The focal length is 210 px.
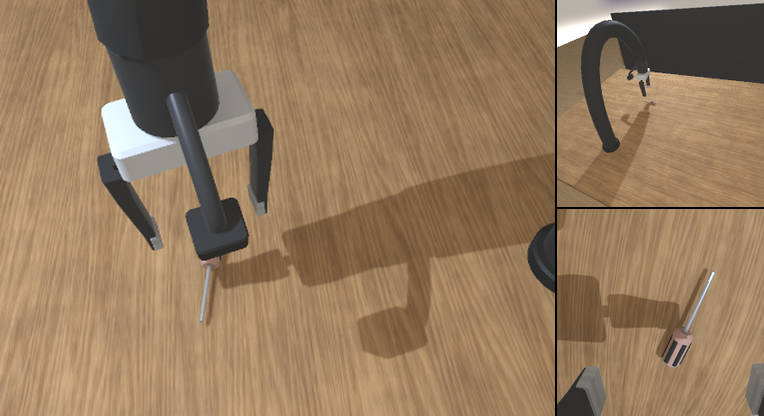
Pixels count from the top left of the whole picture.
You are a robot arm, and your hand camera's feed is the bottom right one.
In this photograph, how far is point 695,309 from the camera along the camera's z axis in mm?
192

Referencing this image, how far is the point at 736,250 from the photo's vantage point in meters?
0.18

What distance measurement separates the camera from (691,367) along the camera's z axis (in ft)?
0.76

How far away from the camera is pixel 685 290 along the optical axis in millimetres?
199

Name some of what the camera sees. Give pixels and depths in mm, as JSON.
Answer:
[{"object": "screwdriver", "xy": [683, 335], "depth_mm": 196}]

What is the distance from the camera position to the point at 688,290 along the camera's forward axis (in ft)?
0.65

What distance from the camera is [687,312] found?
20.7 centimetres

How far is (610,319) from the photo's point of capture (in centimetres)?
21.9

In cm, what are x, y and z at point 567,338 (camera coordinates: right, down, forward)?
(-11.3, 3.1, 23.4)

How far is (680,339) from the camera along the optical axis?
0.20 meters
